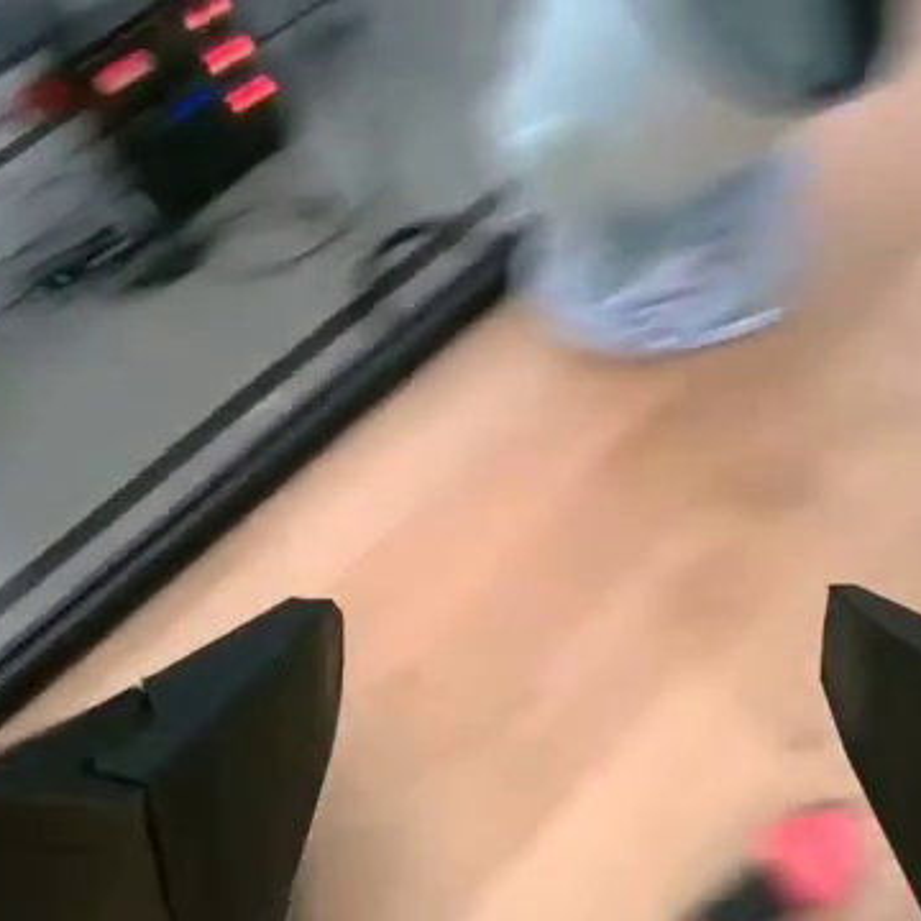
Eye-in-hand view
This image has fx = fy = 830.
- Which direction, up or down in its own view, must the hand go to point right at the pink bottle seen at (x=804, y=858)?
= down
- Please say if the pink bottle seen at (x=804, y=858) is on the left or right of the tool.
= right
